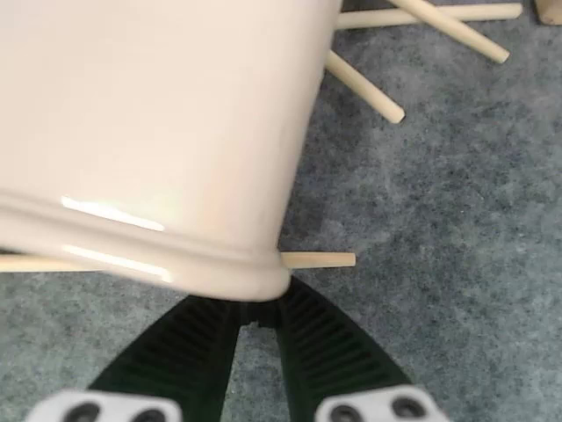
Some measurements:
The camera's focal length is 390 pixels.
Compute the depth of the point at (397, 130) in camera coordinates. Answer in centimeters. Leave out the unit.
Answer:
14.0
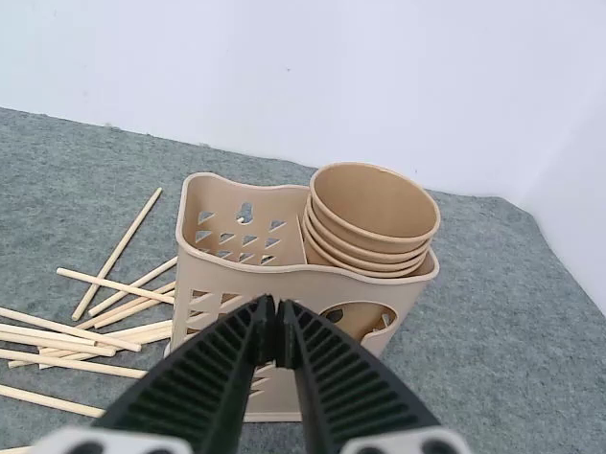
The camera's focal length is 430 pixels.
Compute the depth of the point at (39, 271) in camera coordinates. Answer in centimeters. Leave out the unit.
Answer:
35.9
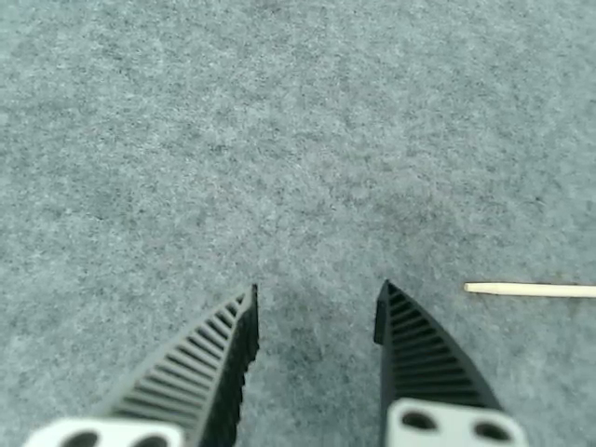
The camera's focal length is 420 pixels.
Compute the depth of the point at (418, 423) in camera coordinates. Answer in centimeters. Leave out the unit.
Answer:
7.3
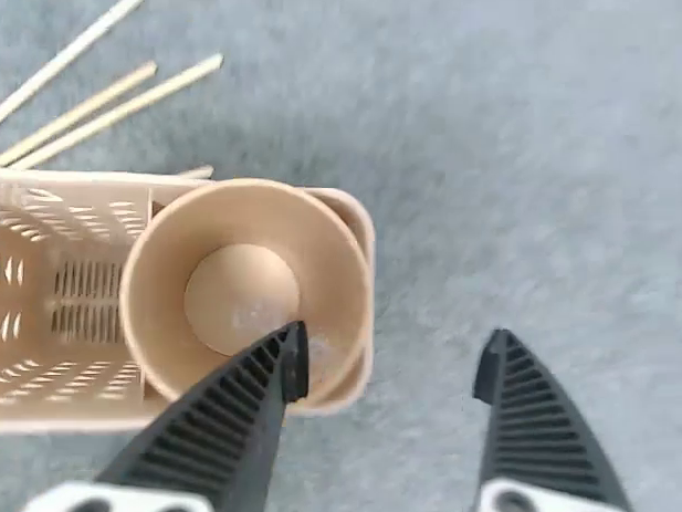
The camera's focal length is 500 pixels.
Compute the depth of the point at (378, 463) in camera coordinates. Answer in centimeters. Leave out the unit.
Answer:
32.9
